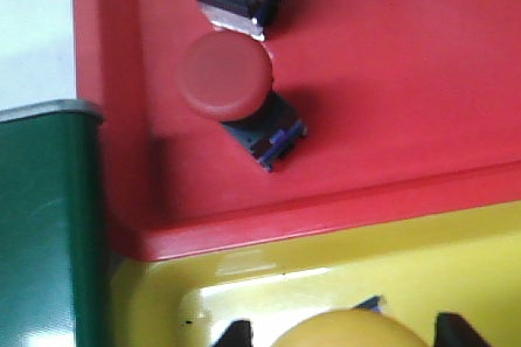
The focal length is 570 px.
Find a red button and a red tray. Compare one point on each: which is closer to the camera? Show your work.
Red button: at (224, 78), depth ≈ 23.0 cm
Red tray: at (460, 73), depth ≈ 29.7 cm
Comparison: 23.0 < 29.7
Answer: red button
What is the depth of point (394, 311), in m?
0.276
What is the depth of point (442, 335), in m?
0.105
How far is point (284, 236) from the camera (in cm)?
25.7
